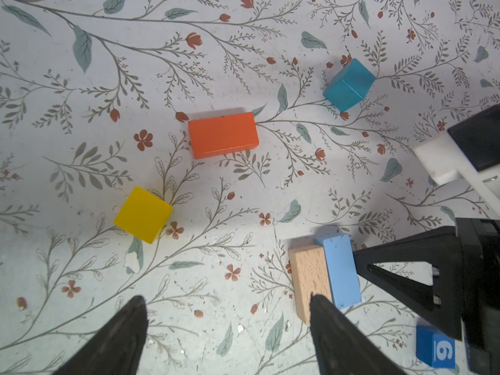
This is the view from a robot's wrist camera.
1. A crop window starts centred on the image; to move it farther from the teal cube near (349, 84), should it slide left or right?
Left.
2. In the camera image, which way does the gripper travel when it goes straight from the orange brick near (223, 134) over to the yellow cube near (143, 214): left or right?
Left.
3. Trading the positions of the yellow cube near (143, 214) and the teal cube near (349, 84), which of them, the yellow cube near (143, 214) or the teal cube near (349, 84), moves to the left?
The teal cube.
